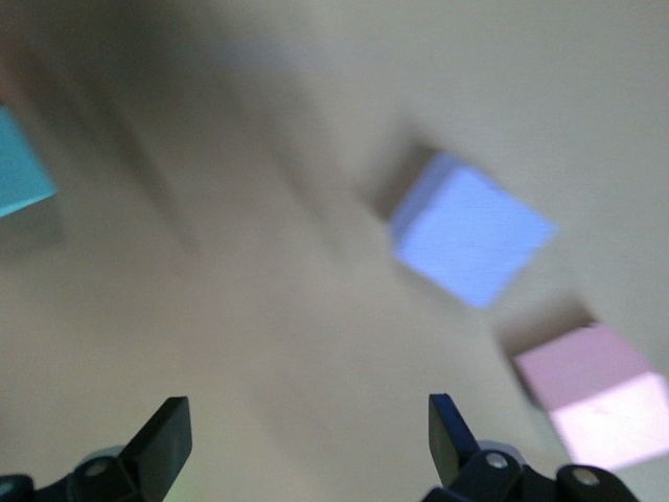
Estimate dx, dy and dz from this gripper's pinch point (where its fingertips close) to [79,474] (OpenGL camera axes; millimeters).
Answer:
(-53, 5, 64)

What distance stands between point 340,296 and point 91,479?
0.657 ft

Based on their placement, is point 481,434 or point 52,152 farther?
point 481,434

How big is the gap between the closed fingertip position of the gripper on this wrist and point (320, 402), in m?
0.166

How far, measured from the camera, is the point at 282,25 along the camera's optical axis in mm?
229

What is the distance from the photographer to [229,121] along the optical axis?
0.249 m

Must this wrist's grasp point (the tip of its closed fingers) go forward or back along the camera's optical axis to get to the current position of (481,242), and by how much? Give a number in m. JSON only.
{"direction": "forward", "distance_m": 0.043}

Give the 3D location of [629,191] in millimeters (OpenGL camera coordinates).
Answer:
(184, 38, -252)

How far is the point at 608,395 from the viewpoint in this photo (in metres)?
0.236

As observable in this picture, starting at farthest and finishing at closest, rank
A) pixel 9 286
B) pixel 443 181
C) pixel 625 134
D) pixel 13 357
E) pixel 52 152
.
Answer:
pixel 13 357 > pixel 9 286 > pixel 52 152 > pixel 625 134 > pixel 443 181

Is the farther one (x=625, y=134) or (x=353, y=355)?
(x=353, y=355)

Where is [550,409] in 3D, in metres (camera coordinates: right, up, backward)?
(0.131, -0.096, -0.246)

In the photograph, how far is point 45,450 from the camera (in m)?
0.350

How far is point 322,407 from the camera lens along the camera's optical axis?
321 millimetres

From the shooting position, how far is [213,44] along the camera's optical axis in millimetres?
235

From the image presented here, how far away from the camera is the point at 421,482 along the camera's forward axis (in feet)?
1.128

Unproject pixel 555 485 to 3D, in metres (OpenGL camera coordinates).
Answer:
(0.054, -0.058, -0.100)

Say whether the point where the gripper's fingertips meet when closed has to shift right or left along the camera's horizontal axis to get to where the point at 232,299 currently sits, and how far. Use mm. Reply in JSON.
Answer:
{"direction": "left", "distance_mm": 64}

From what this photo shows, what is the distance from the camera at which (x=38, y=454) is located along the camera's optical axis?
0.352 meters

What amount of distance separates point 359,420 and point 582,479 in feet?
0.813

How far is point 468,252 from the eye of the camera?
0.209 meters

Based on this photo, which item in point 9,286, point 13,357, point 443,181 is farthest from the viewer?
point 13,357

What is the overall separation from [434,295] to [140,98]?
22.9 centimetres

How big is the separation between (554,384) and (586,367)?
0.023 meters

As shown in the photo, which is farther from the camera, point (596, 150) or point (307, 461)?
point (307, 461)

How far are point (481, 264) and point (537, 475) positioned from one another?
0.119 metres

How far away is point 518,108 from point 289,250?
16.9 centimetres
